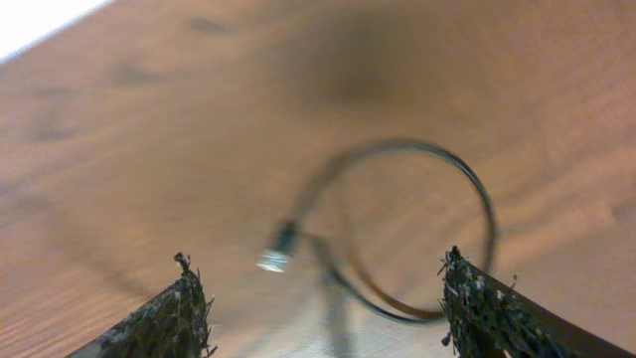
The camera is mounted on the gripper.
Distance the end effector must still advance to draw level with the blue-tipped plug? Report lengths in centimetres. Around 12.1 cm
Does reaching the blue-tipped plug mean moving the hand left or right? Left
